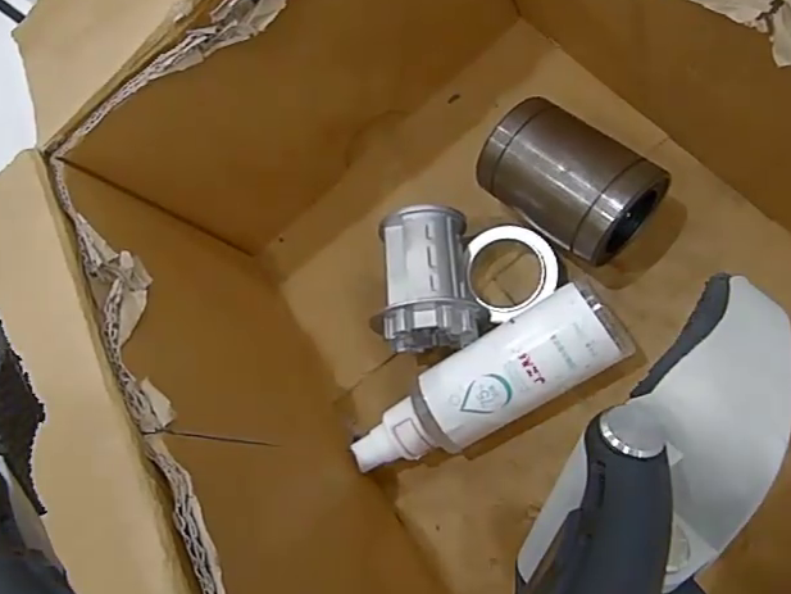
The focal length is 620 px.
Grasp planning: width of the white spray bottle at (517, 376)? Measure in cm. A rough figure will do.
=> 4cm
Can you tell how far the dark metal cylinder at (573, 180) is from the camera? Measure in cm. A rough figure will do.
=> 27cm
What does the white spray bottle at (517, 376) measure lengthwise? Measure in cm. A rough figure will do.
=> 14cm
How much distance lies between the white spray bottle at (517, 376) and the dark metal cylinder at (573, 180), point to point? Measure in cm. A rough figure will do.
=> 9cm
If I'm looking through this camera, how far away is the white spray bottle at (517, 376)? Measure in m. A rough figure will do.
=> 0.27m
